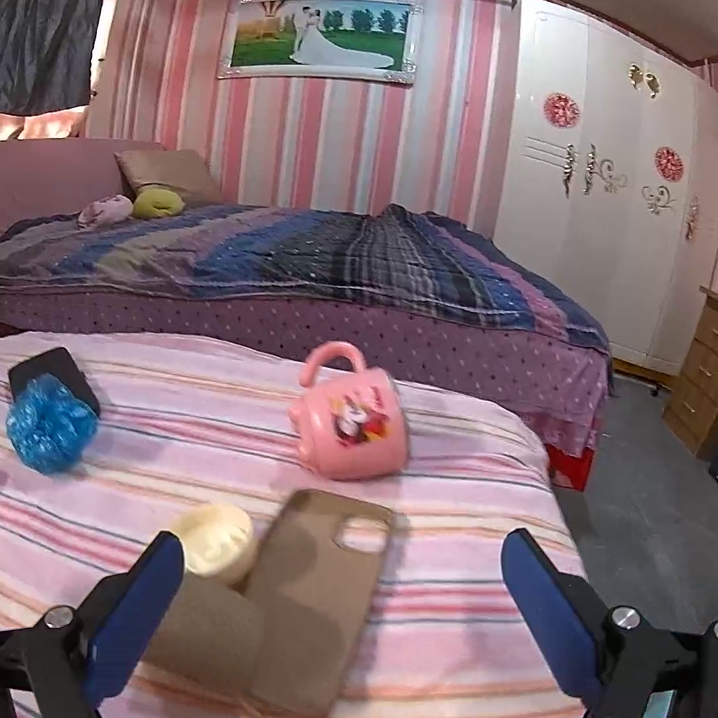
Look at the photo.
which one is more distant the pink mug seen at (348, 421) or the black phone seen at (57, 361) Answer: the black phone
The pink mug seen at (348, 421) width? Answer in cm. Answer: 7.6 centimeters
how long the pink mug seen at (348, 421) is? Answer in cm. Answer: 10.9 centimeters
